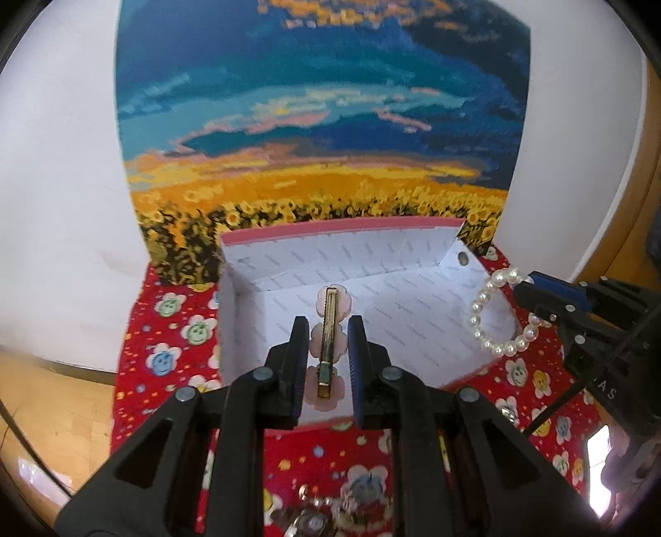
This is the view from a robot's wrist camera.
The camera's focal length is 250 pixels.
farther item, the spot at pixel (x=455, y=397) vs the spot at pixel (x=412, y=106): the spot at pixel (x=412, y=106)
the spot at pixel (x=250, y=210) depth from viewpoint: 249 mm
lens-to-spot at pixel (x=161, y=119) distance: 170 mm
